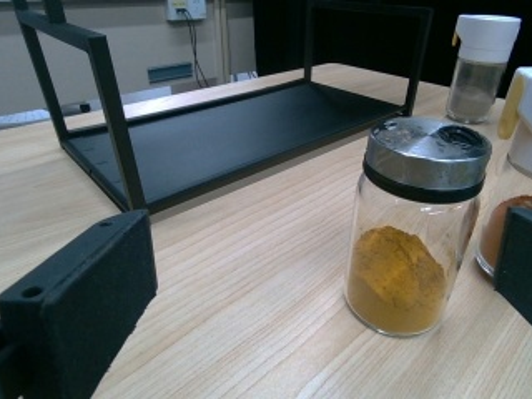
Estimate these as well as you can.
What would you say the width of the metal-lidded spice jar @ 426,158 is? Close to 0.06 m.
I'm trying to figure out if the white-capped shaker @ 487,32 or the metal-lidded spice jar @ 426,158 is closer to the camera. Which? The metal-lidded spice jar.
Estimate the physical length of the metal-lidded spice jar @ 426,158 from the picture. I'd guess 0.12 m.
